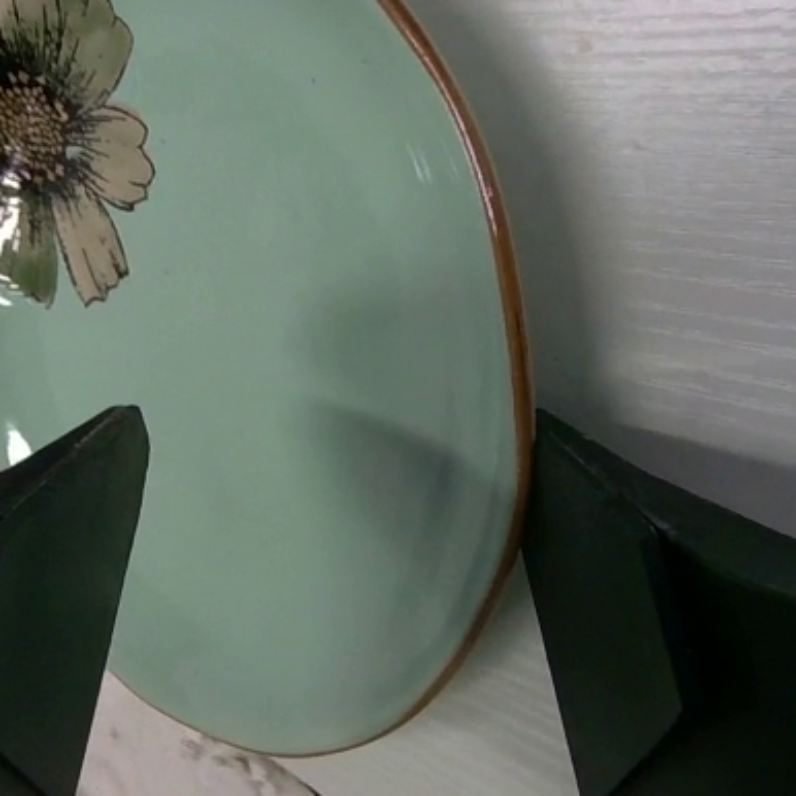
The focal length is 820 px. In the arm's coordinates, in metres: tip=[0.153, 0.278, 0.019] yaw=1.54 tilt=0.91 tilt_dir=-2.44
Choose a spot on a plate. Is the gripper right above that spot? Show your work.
Plate: at (234, 227)
Where the gripper would land: (375, 409)
Gap right in the image: about -0.043 m
Gap up in the image: about 0.032 m
Image right, in the arm's axes = (cos(yaw), sin(yaw)) = (cos(1.54), sin(1.54)) = (0.031, 1.000)
Image up, in the arm's axes = (-sin(yaw), cos(yaw)) = (-1.000, 0.031)
Move = gap right * image right + gap up * image up = -0.043 * (0.031, 1.000) + 0.032 * (-1.000, 0.031) = (-0.033, -0.042) m
New position = tip + move = (0.153, 0.278) + (-0.033, -0.042) = (0.120, 0.236) m
Length of the move = sqrt((-0.033)^2 + (-0.042)^2) = 0.053 m
Lined up (within 0.02 m)? 0.053 >= 0.02, so no
